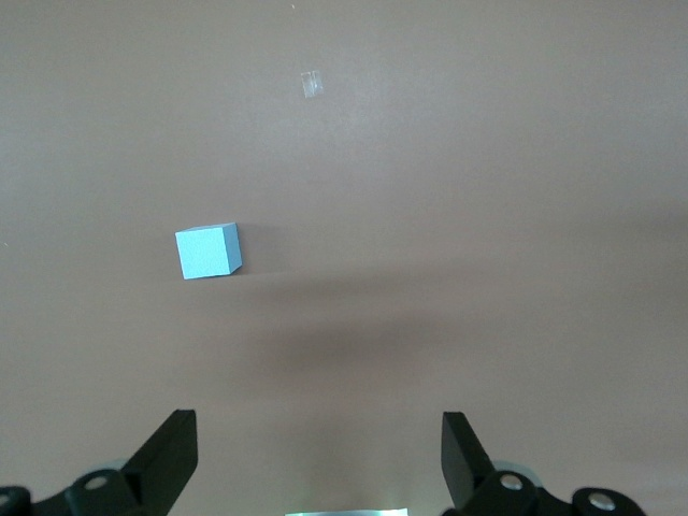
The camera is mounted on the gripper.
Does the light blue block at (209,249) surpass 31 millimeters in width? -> Yes
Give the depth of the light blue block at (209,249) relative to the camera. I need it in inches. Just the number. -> 20.2
